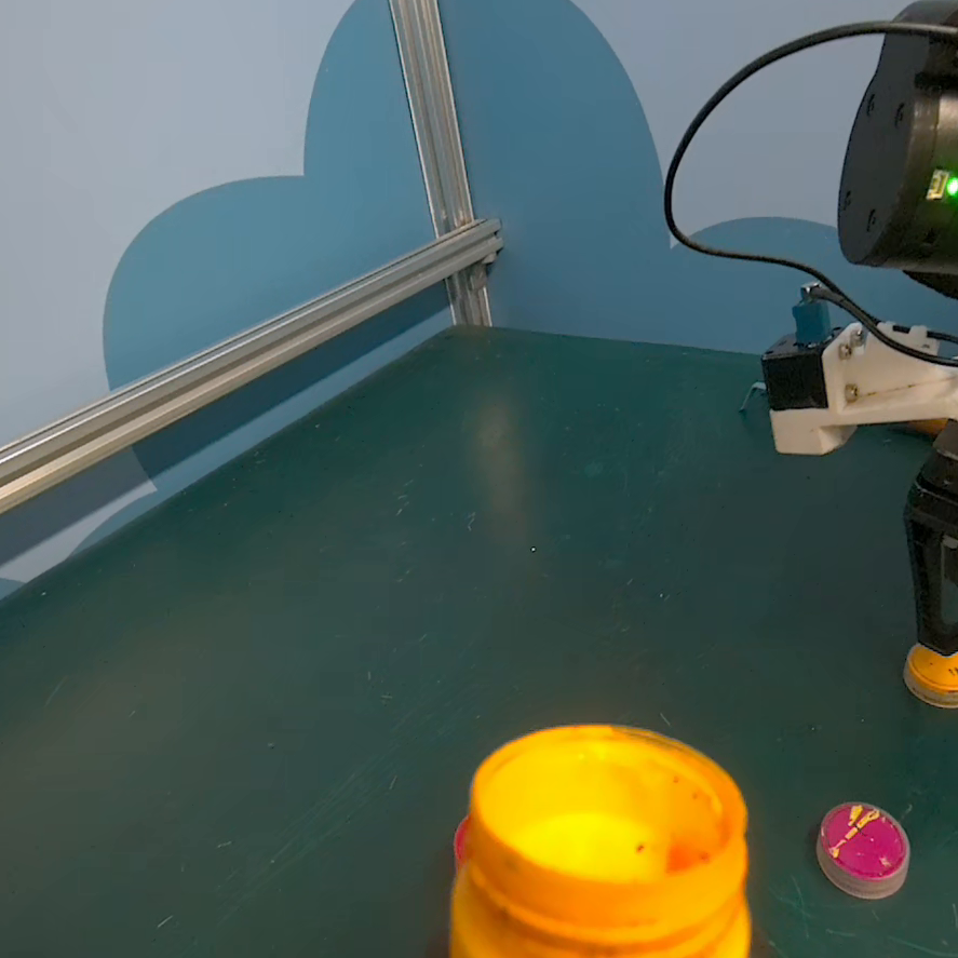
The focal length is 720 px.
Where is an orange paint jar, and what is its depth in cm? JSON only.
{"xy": [599, 894], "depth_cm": 6.1}
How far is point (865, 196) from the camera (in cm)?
23.3
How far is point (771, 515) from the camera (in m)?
0.465
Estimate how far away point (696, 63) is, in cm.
61.4
